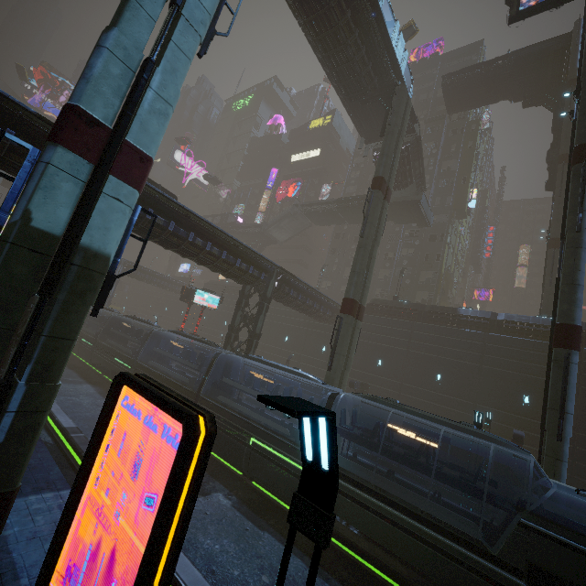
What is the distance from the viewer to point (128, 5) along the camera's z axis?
7.74 metres

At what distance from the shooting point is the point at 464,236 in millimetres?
50781

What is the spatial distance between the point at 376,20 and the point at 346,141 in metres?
48.2

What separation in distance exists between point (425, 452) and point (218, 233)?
1661cm

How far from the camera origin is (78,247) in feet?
24.1

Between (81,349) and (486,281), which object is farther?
(486,281)

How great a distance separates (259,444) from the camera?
1390cm

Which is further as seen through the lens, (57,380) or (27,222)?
(57,380)

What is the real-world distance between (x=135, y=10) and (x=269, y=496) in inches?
736

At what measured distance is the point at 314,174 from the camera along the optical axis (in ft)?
195

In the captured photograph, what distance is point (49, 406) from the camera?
7305mm

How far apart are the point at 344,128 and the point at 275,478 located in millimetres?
70013

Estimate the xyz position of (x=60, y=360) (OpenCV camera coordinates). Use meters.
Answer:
(-5.81, 1.68, 7.34)

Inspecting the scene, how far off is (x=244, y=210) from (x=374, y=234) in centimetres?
5266

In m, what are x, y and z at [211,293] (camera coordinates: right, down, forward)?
(-8.12, 0.05, 29.34)

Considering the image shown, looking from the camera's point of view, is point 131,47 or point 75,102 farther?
point 131,47

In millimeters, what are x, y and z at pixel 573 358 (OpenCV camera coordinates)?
(11531, 2690, 12039)

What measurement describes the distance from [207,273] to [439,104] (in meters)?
56.5

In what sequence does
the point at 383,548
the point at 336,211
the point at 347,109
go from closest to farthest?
the point at 383,548
the point at 347,109
the point at 336,211

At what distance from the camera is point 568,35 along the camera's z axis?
92.5 ft

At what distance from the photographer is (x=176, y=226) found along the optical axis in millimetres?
17062

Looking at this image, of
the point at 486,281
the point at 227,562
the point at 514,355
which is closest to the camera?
the point at 227,562

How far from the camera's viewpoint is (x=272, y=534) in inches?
459
